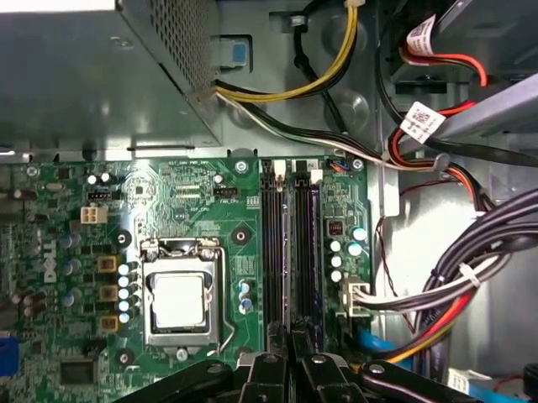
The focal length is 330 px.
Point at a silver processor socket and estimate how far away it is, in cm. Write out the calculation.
Position in the image: (179, 297)
Edges: (182, 238), (182, 346)
Size in pixels = 346 − 238 = 108 px
Real size ≈ 6.6 cm
Distance = focal length × real size / size in pixels = 330 × 6.6 / 108 = 20.2 cm
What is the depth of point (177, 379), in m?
0.089
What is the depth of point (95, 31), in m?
0.077
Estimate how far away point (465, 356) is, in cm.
22.6
